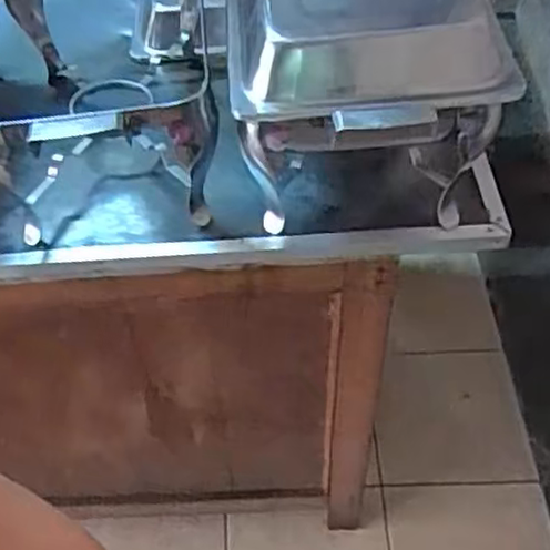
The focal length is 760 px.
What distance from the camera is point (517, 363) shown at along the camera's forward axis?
1733mm

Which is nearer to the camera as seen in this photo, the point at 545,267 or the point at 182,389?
the point at 182,389

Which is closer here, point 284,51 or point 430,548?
point 284,51

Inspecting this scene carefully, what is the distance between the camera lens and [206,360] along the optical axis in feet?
3.289

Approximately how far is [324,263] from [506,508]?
849 mm

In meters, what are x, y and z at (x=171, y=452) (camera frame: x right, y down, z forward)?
(-0.161, 0.273, 1.156)

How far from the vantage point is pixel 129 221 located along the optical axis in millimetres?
842

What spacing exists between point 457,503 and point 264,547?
14.67 inches

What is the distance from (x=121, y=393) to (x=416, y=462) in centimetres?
70.0

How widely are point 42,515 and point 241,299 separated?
0.533 m

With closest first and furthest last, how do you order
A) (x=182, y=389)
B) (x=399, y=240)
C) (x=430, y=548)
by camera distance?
(x=399, y=240) < (x=182, y=389) < (x=430, y=548)

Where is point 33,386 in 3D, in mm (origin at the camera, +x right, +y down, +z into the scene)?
(-339, 156, 1041)

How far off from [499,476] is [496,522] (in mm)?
92

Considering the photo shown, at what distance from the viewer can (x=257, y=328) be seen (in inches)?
37.00

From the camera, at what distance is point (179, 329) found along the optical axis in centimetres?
94.4

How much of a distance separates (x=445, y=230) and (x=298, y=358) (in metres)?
0.278

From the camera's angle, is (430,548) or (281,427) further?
(430,548)

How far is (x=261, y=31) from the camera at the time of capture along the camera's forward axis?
2.256 ft

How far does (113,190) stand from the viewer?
871 mm

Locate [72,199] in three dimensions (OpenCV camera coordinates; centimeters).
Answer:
(-23.6, -8.8, 86.7)

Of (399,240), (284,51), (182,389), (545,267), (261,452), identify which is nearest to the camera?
(284,51)

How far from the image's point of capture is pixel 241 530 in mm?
1425

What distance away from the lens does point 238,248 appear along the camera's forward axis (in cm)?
82.4
